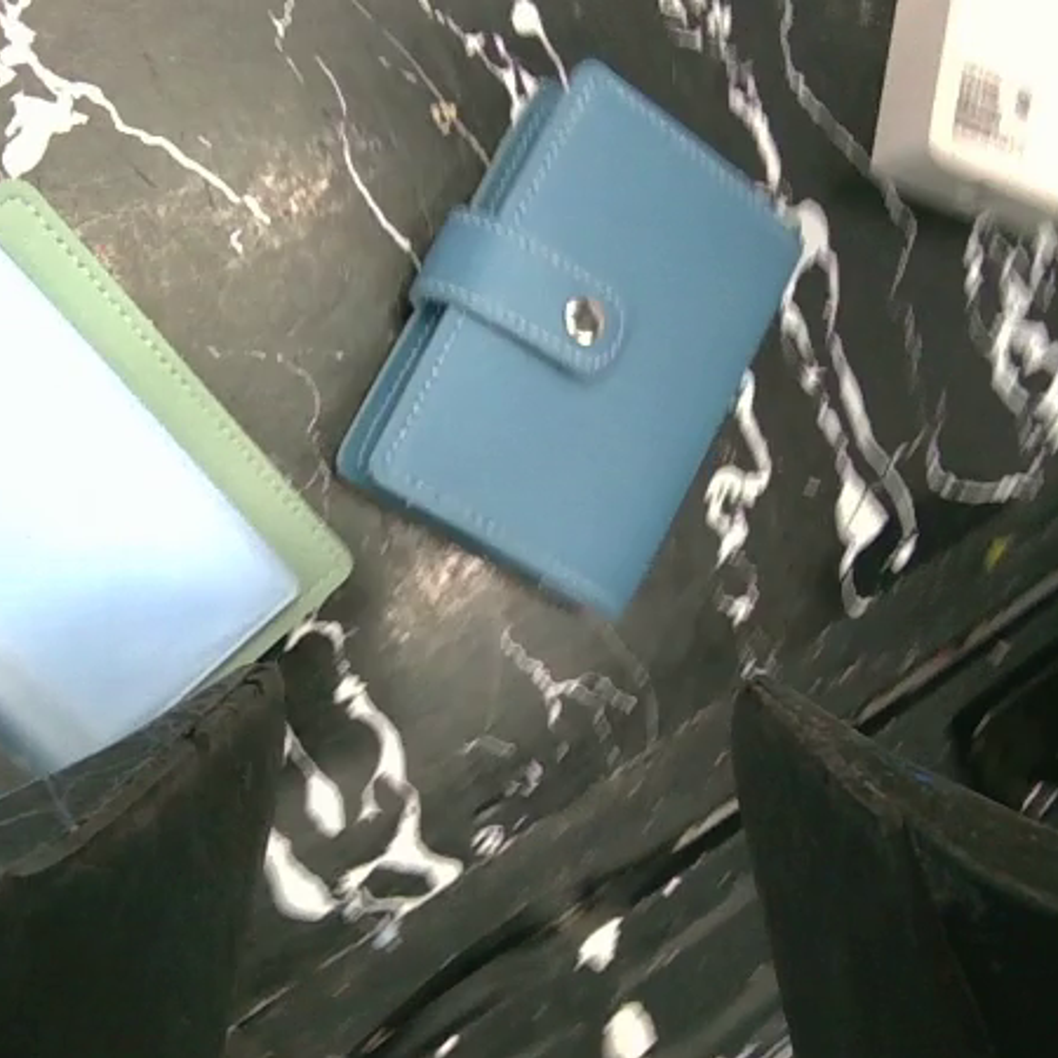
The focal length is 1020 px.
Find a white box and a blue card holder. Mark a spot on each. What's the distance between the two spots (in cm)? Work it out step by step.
White box: pixel (1012, 71), depth ≈ 26.5 cm
Blue card holder: pixel (610, 264), depth ≈ 22.6 cm
Gap across the image ≈ 12.7 cm
Depth gap = 26.5 - 22.6 = 3.9 cm
Straight-line distance = √(gap across the image² + depth gap²) = √(12.7² + 3.9²) = 13.3 cm
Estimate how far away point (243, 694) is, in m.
0.13
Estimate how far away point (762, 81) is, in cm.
26.2
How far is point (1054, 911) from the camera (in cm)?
6.4
